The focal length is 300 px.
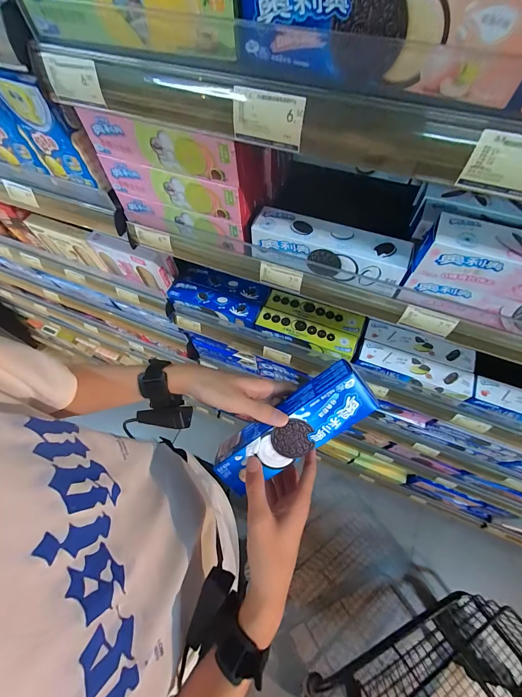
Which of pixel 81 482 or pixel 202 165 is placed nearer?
pixel 81 482

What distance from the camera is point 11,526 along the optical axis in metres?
0.192

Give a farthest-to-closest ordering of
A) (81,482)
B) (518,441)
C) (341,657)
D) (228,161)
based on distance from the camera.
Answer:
(341,657), (518,441), (228,161), (81,482)

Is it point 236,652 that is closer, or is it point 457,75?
point 457,75

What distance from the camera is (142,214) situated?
18.39 inches

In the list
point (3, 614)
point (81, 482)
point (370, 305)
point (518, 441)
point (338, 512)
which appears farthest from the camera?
point (338, 512)

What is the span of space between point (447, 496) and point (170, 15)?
1455 millimetres

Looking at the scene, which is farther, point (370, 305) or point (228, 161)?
point (370, 305)

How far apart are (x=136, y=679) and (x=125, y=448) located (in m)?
0.205

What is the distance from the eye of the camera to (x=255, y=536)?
1.036 feet

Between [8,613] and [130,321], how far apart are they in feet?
2.696

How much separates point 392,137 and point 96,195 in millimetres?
440

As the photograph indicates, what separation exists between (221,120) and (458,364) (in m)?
0.569

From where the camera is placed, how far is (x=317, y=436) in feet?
1.151

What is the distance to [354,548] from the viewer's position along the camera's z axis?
136.0cm

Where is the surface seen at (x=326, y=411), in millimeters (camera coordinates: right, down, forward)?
(74, 72, 341)

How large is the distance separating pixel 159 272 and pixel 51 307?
32.77 inches

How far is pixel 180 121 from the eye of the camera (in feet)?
0.991

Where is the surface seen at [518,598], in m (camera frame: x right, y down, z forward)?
(1.382, 1.339, 1.604)

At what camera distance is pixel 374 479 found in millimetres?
1277

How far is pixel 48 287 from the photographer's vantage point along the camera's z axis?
3.178 feet

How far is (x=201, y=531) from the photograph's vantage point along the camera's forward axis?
442 mm

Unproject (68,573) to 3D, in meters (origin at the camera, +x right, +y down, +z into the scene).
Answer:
(-0.140, 0.163, 0.217)
